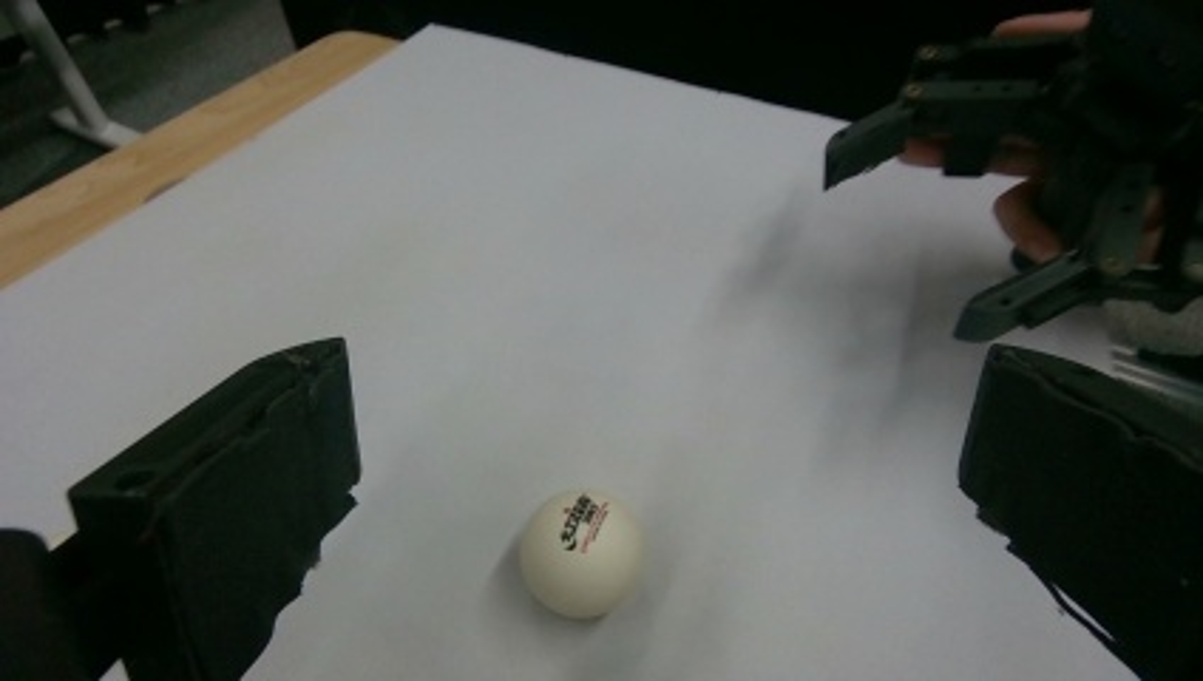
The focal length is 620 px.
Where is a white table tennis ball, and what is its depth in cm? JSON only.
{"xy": [583, 534], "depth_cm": 18.7}
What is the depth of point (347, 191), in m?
0.356
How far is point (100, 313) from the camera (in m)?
0.283
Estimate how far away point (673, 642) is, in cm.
20.4
